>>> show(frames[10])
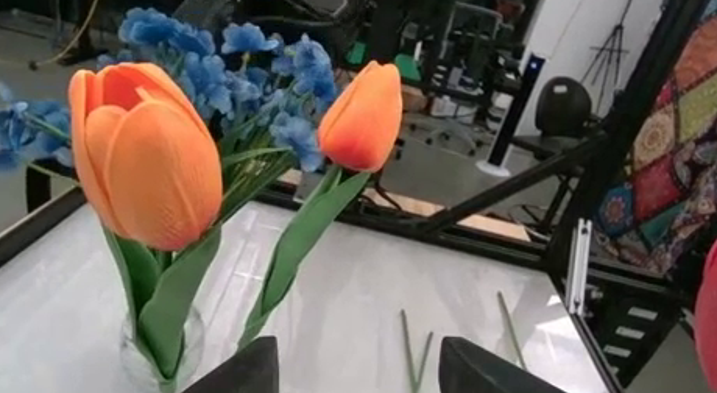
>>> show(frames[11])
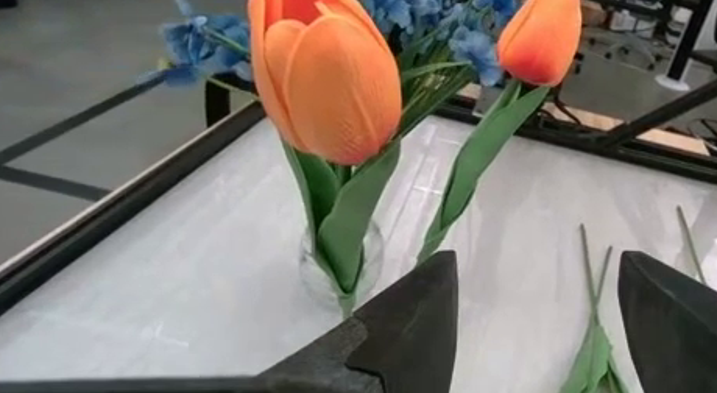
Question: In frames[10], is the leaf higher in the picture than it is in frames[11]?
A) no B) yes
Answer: A) no

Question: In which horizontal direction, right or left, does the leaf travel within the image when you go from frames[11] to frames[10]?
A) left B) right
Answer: A) left

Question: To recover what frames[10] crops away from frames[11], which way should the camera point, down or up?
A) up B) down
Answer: B) down

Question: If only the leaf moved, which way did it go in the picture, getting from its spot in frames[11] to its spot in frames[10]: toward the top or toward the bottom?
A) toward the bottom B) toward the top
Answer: A) toward the bottom

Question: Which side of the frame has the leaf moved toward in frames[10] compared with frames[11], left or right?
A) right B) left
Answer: B) left

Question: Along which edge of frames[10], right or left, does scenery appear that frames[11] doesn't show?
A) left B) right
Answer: B) right

